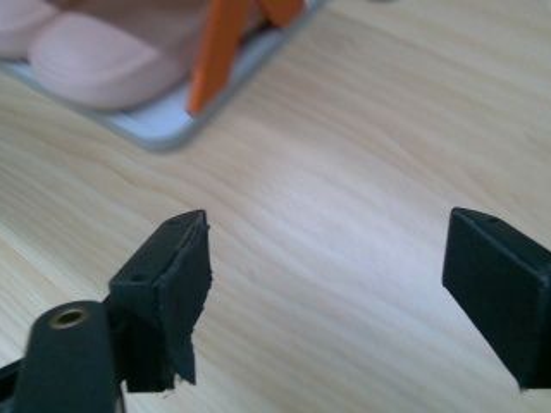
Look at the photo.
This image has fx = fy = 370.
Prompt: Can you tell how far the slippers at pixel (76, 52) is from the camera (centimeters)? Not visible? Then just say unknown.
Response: 23.5 cm.

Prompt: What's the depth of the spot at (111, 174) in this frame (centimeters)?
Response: Roughly 24.0 cm.

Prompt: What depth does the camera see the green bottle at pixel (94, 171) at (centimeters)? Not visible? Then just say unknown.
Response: unknown

